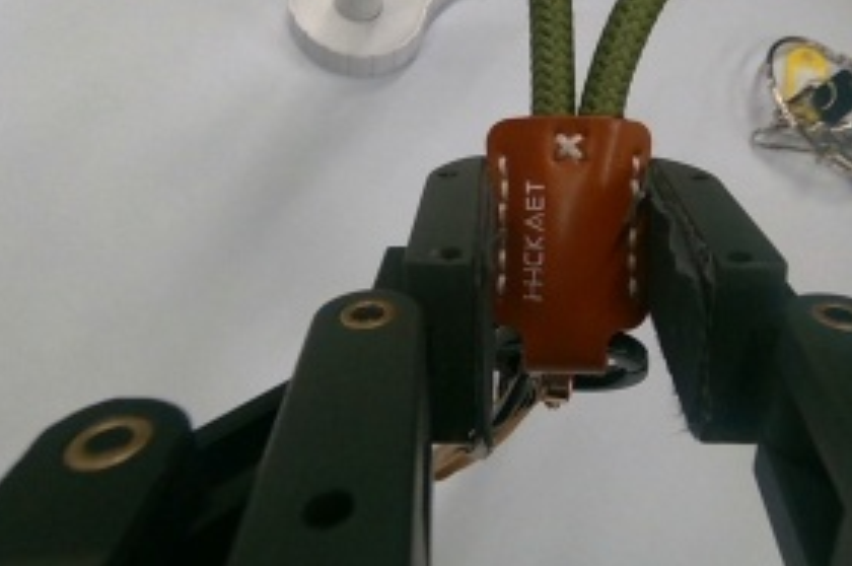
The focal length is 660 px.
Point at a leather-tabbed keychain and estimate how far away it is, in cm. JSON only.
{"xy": [564, 159], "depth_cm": 9.3}
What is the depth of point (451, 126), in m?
0.290
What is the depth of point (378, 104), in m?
0.284
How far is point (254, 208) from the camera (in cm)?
25.6
